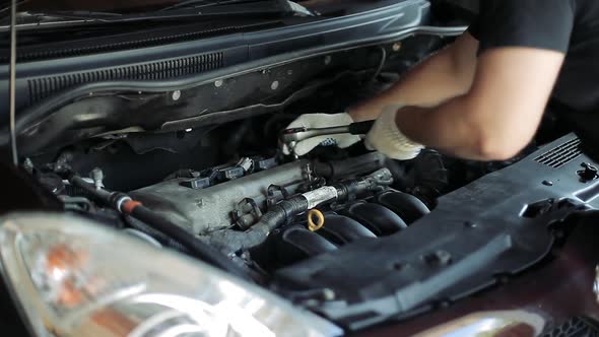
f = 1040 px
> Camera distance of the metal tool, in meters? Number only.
2.36
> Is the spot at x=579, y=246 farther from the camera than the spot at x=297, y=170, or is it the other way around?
spot at x=297, y=170
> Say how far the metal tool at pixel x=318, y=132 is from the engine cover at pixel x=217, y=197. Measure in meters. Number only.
0.32
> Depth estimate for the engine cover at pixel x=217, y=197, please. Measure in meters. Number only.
2.16
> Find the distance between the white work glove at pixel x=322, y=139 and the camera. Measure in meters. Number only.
2.39
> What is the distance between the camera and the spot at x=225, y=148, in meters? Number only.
2.46
